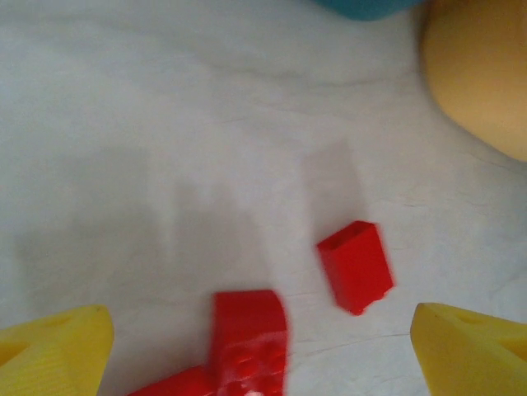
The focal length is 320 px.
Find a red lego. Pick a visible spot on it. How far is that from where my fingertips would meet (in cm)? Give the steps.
Where the fingertips would meet: pixel (261, 321), depth ≈ 9.3 cm
Red lego: pixel (352, 255), depth ≈ 16.0 cm
Ahead = object depth - fingertip depth = 16.0 - 9.3 = 6.7 cm
Right of the fingertips ≈ 4.6 cm
Down from the fingertips ≈ -0.7 cm
Distance = √(ahead² + right² + down²) = √(6.7² + 4.6² + (-0.7)²) = 8.2 cm
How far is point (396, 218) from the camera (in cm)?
19.1
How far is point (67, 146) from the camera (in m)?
0.120
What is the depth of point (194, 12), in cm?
13.5
